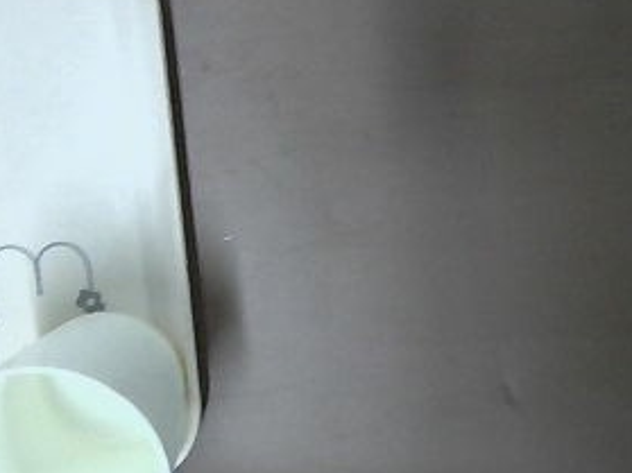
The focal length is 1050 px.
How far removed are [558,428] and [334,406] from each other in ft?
0.294

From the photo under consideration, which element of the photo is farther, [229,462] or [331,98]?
[229,462]

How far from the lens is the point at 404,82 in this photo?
0.383m

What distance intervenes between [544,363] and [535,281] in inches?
1.33

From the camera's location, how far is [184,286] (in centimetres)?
40.4

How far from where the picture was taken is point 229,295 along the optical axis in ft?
1.346

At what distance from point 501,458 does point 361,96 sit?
6.15 inches

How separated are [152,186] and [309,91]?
0.069 m

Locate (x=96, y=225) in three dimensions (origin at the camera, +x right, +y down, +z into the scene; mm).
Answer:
(-83, -4, 404)

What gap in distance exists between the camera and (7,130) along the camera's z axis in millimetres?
396

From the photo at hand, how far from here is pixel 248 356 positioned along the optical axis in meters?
0.417

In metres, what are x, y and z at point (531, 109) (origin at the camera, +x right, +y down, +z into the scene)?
(0.080, -0.047, 0.383)

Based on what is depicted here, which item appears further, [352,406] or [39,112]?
[352,406]

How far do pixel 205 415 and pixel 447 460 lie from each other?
3.87 inches

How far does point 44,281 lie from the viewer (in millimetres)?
412

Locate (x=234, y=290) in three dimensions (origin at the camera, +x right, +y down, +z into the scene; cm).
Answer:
(-3.1, 2.1, 41.0)

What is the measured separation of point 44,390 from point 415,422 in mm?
146

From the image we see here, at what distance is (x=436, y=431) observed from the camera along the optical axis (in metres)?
0.420

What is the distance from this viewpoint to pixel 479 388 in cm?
41.4

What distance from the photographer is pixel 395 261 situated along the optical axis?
0.402 m
